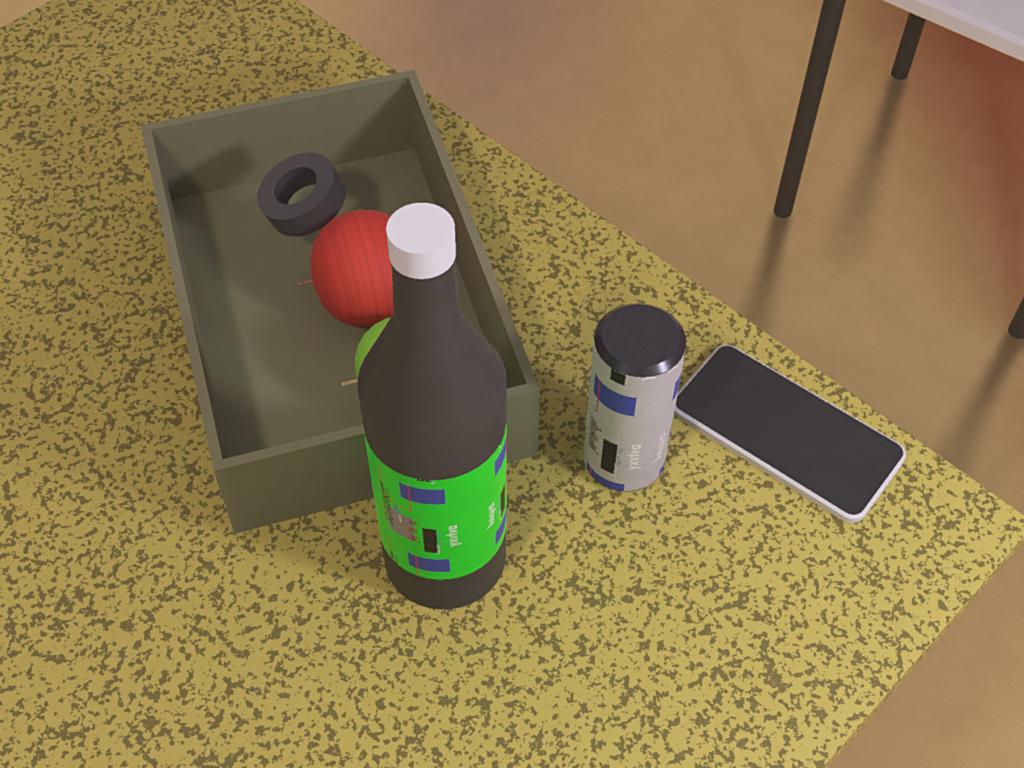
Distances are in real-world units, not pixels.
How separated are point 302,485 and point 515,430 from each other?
0.14 metres

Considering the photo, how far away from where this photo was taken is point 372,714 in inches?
30.51

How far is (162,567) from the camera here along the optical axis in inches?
32.66

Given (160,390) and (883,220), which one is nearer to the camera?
(160,390)

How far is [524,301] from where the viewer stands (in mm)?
953

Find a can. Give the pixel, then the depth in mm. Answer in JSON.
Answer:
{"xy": [632, 395], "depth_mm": 771}

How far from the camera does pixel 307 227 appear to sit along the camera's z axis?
904mm

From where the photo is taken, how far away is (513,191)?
1016mm

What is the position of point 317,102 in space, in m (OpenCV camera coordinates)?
(-0.141, -0.204, 0.972)

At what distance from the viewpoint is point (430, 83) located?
2.18 meters

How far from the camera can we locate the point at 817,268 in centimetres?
195.4

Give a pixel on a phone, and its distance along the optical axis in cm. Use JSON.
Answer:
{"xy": [789, 433], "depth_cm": 87.9}

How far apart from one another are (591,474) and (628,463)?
4.0 cm

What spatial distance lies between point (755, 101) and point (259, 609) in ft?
5.14

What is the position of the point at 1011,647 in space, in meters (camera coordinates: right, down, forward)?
(0.599, 0.316, 1.610)

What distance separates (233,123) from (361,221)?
0.15 m

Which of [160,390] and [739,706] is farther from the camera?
[160,390]

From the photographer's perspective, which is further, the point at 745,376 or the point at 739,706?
the point at 745,376

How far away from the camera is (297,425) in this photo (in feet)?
2.91
